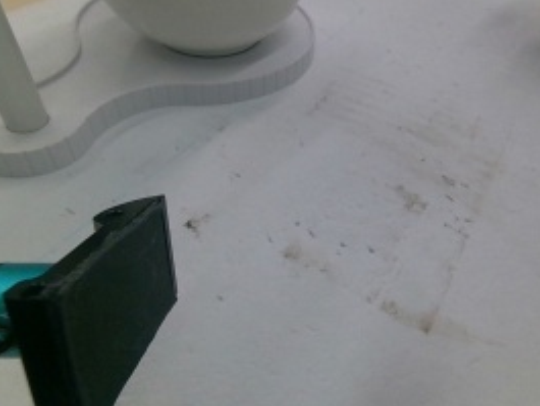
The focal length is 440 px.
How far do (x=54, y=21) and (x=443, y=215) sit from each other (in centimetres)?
31.3

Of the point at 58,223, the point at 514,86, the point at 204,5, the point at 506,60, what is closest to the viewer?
the point at 58,223

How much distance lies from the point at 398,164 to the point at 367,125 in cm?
3.9

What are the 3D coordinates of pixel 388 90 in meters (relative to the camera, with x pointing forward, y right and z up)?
(0.312, 0.086, 0.081)

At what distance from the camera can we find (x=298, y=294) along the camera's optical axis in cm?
19.5

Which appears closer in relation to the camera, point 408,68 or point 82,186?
point 82,186

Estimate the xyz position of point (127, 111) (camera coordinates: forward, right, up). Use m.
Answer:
(0.274, -0.082, 0.054)

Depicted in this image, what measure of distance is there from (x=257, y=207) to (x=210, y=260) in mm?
39

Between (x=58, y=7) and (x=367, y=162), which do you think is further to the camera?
(x=58, y=7)

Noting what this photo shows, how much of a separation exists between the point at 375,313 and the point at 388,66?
8.54 inches

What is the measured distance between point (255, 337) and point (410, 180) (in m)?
0.129

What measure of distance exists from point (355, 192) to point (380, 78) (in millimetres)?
124

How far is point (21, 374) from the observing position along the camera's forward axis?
16.9 centimetres

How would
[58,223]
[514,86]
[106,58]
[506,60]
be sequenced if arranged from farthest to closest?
[506,60], [514,86], [106,58], [58,223]

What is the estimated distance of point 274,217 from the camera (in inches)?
8.88

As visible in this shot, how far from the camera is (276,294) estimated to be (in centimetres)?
19.5

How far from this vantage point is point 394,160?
0.260m

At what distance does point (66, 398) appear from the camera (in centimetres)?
7.1

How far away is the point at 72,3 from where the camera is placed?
375 mm

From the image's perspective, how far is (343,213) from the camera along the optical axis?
22.9cm

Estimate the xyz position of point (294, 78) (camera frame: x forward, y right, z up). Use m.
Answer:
(0.312, 0.018, 0.087)

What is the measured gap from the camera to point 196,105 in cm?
28.7

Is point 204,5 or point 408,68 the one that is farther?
point 408,68
